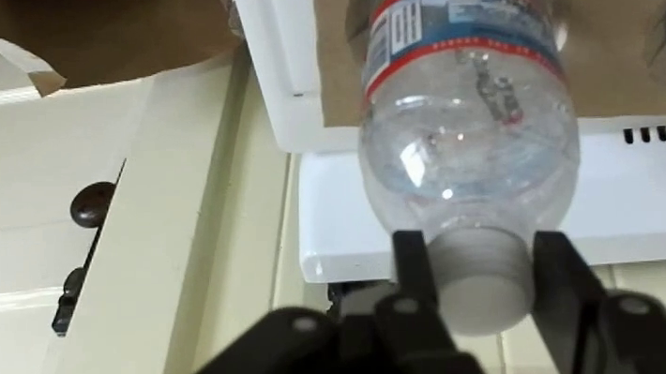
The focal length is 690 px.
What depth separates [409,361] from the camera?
10.2cm

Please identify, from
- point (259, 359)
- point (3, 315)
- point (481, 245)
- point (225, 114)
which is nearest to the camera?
point (259, 359)

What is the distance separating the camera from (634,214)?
443mm

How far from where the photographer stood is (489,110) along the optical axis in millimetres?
178

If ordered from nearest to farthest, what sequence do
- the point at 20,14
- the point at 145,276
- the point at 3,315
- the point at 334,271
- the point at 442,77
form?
the point at 442,77 → the point at 334,271 → the point at 145,276 → the point at 20,14 → the point at 3,315

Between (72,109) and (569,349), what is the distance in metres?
0.911

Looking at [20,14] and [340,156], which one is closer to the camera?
[340,156]

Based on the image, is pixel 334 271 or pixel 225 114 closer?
pixel 334 271

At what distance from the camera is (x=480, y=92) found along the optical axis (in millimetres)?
181

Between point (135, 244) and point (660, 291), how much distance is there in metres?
0.402

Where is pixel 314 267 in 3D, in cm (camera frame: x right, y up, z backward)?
(-1.2, -5.6, -47.5)

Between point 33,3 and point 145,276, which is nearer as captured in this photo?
point 145,276

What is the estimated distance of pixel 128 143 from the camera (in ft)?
2.831

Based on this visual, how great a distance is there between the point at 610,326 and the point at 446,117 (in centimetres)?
7.7

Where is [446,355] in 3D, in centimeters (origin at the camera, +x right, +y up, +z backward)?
(1.7, -2.6, -10.3)

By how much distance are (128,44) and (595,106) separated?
18.97 inches

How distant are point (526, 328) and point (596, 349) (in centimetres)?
35.9

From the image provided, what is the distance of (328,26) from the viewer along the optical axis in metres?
0.257

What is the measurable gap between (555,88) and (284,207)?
41.6 cm

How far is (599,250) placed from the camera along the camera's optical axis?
1.477 ft

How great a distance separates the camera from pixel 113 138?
87.6 cm

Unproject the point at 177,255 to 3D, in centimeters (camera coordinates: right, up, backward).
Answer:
(-12.3, -5.5, -55.1)

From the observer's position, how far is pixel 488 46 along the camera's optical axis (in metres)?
0.188
